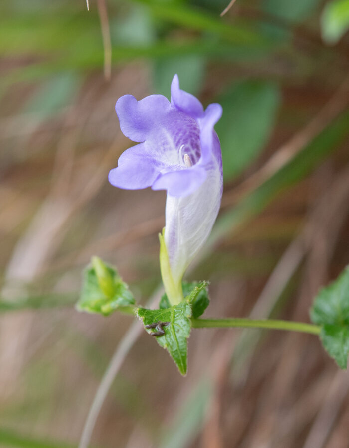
I'm curious how wide the flower corolla tube is. Give it in inches. Reply in plain English.
I'd say 0.7 inches.

How far is the green stem at 256,324 from where the picture was taken, in inches? Reply in plain English.
I'd say 4.6 inches.

How long is the flower corolla tube physically, in inches? Reply in plain English.
1.3 inches or so.

